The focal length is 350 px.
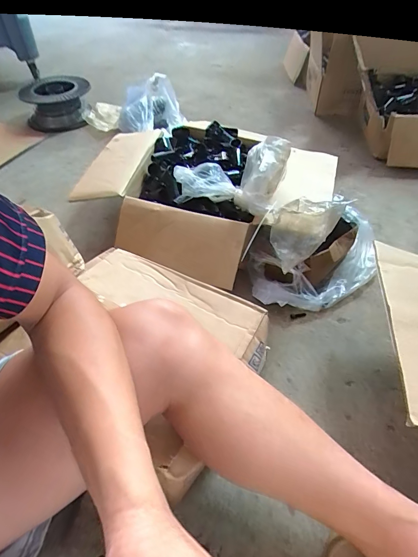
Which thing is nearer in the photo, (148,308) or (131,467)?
(131,467)

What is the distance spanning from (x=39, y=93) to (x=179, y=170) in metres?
0.953

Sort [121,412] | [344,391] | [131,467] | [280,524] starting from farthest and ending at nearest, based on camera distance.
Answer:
1. [344,391]
2. [280,524]
3. [121,412]
4. [131,467]

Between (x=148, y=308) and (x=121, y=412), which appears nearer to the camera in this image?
(x=121, y=412)

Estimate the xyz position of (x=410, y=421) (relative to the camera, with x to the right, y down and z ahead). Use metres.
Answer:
(0.227, 0.161, 0.396)

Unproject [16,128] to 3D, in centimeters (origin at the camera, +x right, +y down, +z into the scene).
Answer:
(-72.7, -57.0, 133.0)

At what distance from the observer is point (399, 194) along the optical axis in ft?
3.098

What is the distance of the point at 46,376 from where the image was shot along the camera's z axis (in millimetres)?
330

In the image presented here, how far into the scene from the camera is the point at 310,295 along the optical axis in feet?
2.255

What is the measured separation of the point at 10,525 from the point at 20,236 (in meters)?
0.316

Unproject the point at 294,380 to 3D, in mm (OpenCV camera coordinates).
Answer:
(148, 176, 608)

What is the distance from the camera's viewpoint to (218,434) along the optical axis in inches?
14.95

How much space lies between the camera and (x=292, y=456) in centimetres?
38.7

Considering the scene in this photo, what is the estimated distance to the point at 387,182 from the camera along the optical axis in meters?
0.976

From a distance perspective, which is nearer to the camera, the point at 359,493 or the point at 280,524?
the point at 359,493

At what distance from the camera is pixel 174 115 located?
119.4 cm

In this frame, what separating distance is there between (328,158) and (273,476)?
0.687 metres

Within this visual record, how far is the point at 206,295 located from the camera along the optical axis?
57.9 centimetres

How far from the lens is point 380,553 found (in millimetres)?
376

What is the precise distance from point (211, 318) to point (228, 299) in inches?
1.78

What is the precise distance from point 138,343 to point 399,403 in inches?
17.43

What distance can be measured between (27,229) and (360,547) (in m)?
0.472

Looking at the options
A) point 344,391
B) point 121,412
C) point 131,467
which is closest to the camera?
point 131,467
